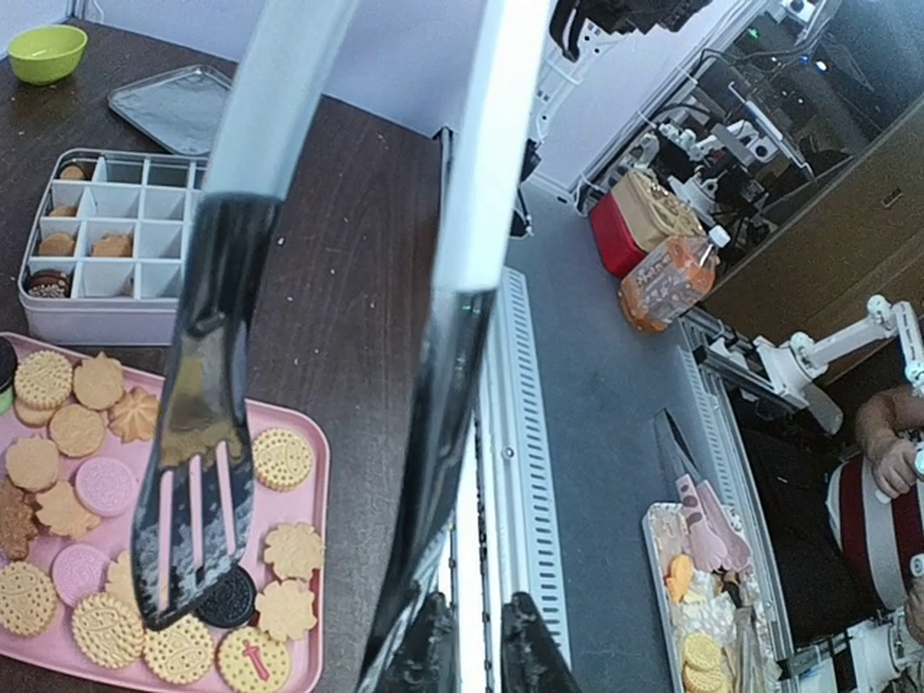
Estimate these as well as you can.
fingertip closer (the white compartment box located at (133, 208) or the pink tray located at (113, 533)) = pink tray
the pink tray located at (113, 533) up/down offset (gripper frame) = down by 11.7 cm
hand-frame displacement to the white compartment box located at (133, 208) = left by 30.9 cm, up by 6.8 cm, forward by 30.6 cm
